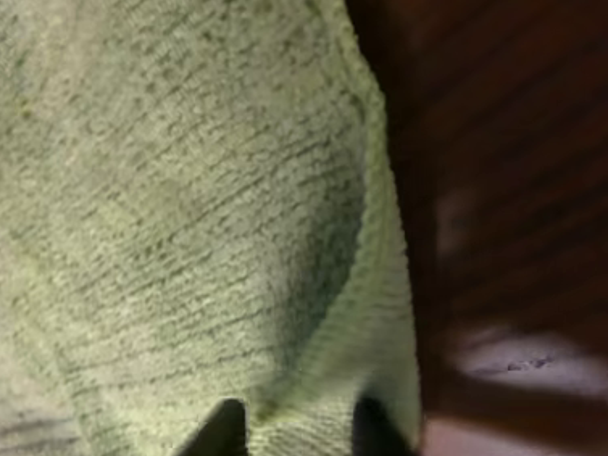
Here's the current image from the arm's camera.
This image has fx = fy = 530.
distance camera the spot at 602,218
Give it in centimetres. Answer: 6.8 cm
Locate the green cloth and estimate the distance from the camera (centimetres). Don't guess: give "not visible" if it isn't shown. Answer: 141,200, 11.2 cm
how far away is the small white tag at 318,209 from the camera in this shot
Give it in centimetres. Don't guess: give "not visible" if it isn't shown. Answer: not visible
